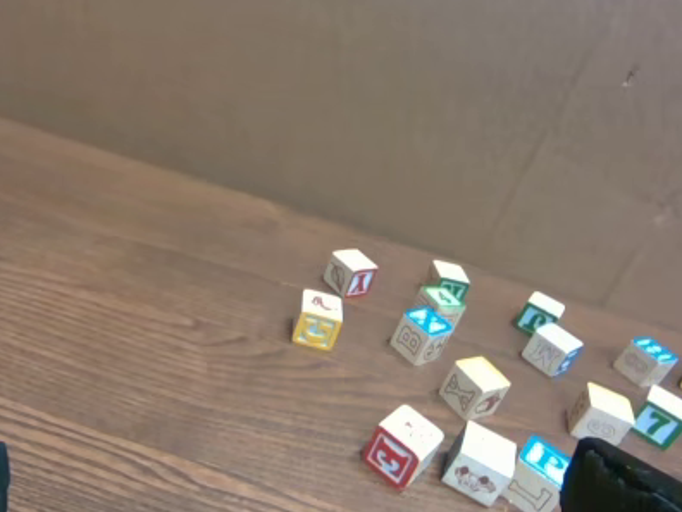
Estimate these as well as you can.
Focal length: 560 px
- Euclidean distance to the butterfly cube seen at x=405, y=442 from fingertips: 23 cm
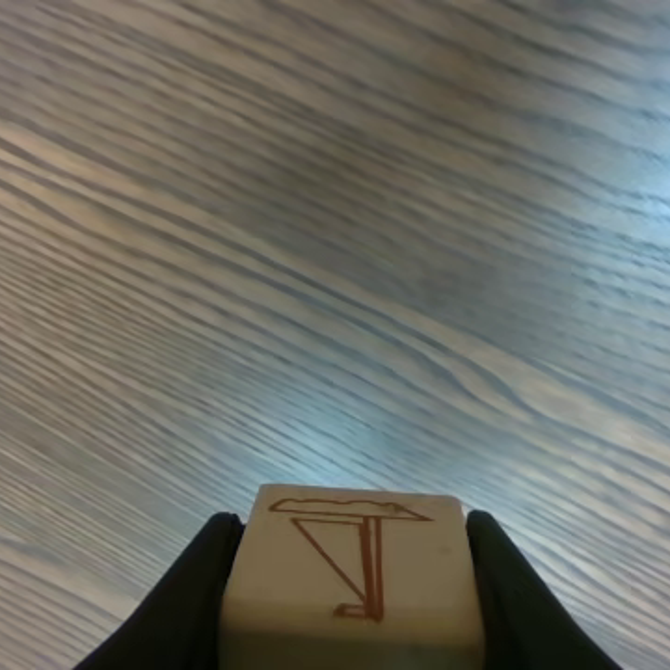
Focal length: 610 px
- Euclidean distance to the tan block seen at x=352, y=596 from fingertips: 2 cm
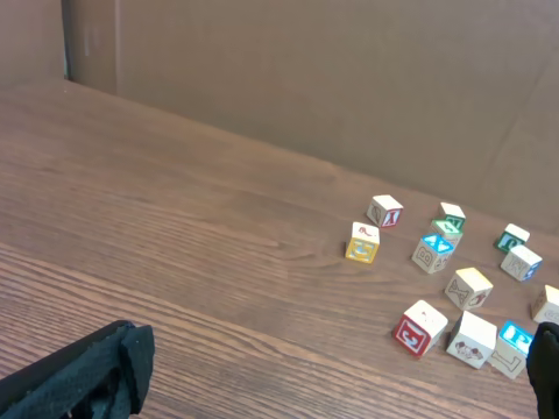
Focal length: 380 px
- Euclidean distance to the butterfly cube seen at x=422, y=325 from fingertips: 23 cm
